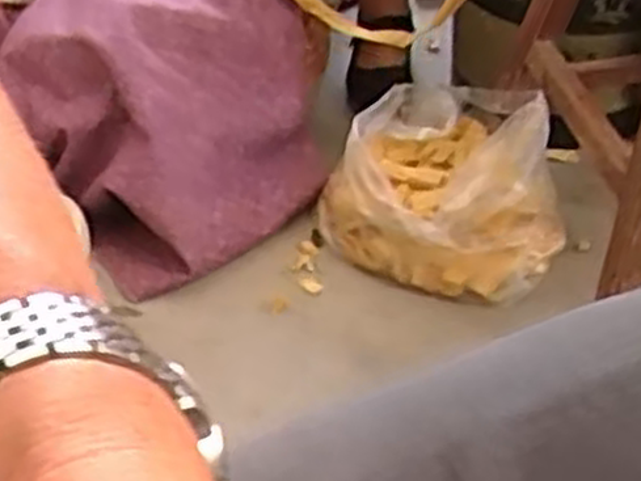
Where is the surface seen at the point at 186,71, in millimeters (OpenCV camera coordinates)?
(-145, -183, 1115)

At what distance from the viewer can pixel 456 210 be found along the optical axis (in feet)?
3.367

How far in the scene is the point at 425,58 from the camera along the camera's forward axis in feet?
4.747

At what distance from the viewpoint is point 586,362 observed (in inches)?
13.12

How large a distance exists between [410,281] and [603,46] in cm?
35.6

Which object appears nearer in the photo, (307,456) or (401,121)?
(307,456)

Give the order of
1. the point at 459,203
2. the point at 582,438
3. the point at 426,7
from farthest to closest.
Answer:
the point at 426,7, the point at 459,203, the point at 582,438

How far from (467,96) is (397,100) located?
0.292 ft

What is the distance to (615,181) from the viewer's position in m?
0.906

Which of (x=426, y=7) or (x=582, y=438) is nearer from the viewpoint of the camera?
(x=582, y=438)

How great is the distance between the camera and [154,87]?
3.584ft

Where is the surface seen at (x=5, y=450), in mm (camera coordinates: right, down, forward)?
(-56, 37, 179)

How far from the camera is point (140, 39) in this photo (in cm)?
111.6

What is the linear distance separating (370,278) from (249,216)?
14.7 cm

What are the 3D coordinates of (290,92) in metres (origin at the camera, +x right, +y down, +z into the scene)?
(-0.034, -0.166, 1.144)

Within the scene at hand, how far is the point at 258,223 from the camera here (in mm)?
1109

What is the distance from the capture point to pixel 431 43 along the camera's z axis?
1441 mm

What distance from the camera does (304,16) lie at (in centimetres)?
122.3

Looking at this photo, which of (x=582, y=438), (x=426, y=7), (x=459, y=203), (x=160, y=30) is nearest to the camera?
(x=582, y=438)

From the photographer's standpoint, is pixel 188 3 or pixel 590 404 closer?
pixel 590 404

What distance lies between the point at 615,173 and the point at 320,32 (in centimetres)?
46.8

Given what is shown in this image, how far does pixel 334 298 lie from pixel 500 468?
755 millimetres

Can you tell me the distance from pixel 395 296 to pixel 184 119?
295mm
